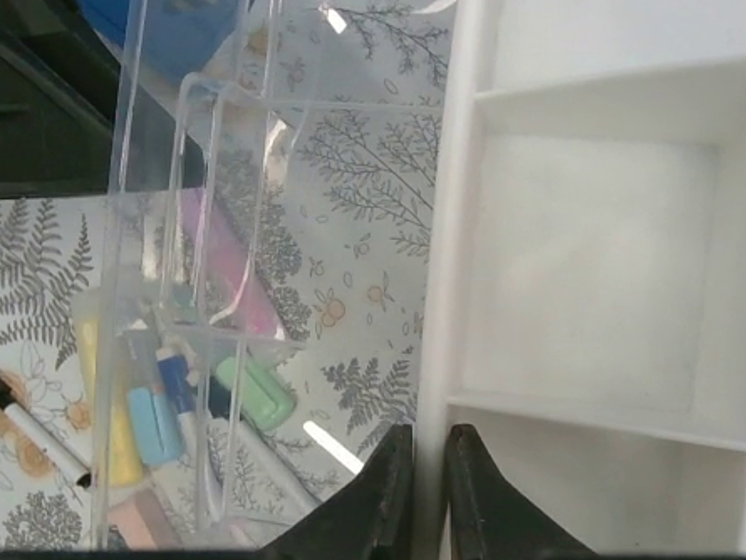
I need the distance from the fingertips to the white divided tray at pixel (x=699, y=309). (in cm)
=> Approximately 7.0 cm.
